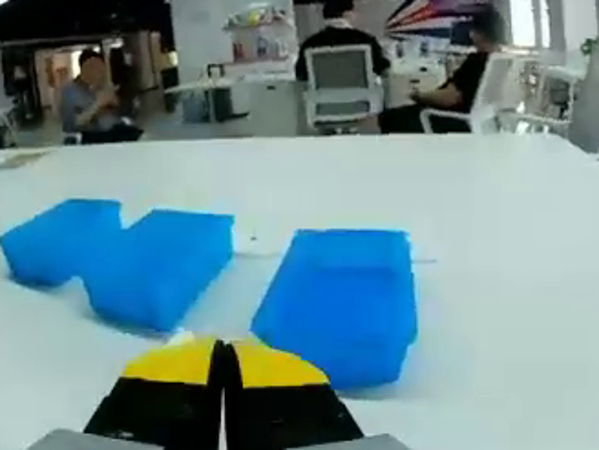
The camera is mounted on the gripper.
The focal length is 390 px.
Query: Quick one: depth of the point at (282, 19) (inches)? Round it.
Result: 138in
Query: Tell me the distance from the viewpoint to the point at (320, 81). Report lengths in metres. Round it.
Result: 2.46m
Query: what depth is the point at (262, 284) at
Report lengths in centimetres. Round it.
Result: 44cm
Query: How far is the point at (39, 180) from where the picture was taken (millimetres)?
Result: 874mm
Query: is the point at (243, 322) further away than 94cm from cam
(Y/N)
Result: N
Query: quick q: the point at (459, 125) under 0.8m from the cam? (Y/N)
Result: N
